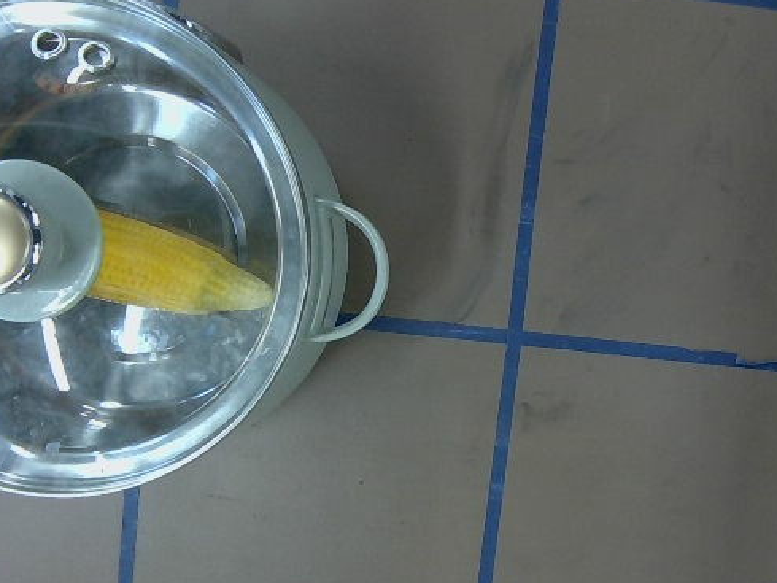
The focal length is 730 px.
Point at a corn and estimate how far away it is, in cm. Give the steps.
Pixel: (199, 264)
Opposite edges: (174, 312), (189, 238)
Apparent size = √((189 - 174)² + (312 - 238)²) = 76 px
Physical size ≈ 4.2 cm
Depth = focal length × physical size / apparent size = 730 × 4.2 / 76 = 40.3 cm
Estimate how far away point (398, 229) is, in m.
0.482
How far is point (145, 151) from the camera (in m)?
0.431
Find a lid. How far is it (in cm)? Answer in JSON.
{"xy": [135, 383], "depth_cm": 41.4}
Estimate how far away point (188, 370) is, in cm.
41.0
